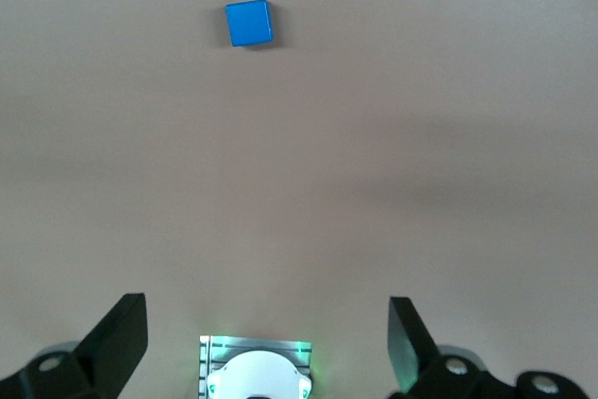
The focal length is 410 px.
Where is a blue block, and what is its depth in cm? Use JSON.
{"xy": [248, 18], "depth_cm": 49.7}
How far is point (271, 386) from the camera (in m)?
0.66
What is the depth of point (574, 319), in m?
0.73
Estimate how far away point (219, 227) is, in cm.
64.1
